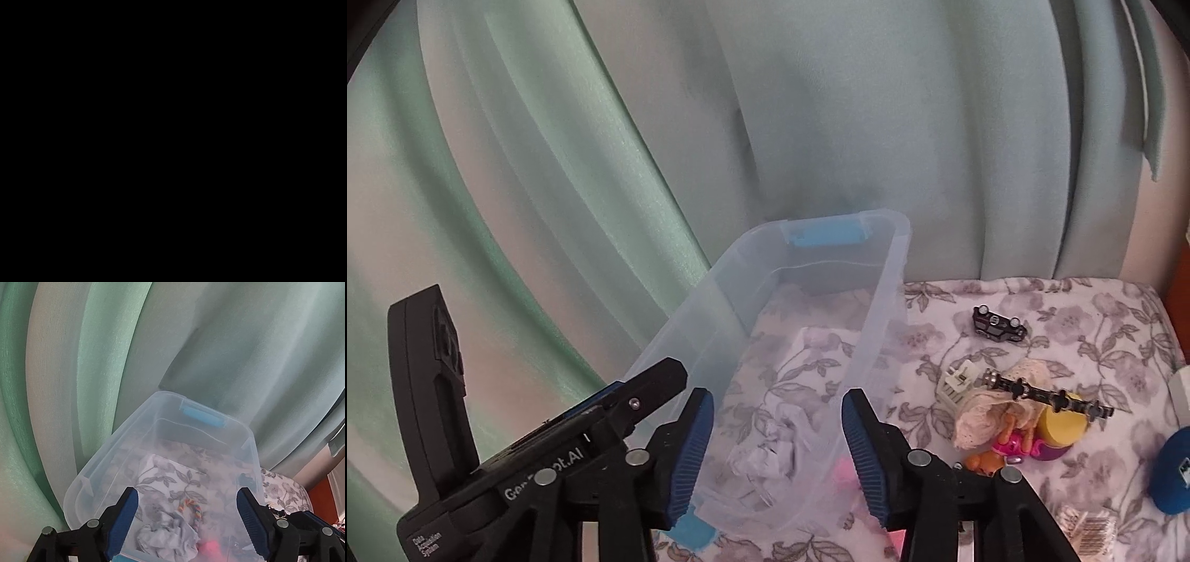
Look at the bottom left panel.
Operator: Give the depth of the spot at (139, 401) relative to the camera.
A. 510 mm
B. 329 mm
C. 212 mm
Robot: B
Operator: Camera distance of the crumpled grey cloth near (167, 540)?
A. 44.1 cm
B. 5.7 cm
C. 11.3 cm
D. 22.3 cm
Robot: D
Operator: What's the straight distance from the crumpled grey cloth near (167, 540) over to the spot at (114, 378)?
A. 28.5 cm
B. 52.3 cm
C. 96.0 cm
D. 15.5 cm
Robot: A
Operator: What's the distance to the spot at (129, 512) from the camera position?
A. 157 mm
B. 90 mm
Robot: B
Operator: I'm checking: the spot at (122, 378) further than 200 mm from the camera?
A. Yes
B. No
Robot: A
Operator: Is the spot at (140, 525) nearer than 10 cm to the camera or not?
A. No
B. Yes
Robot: A
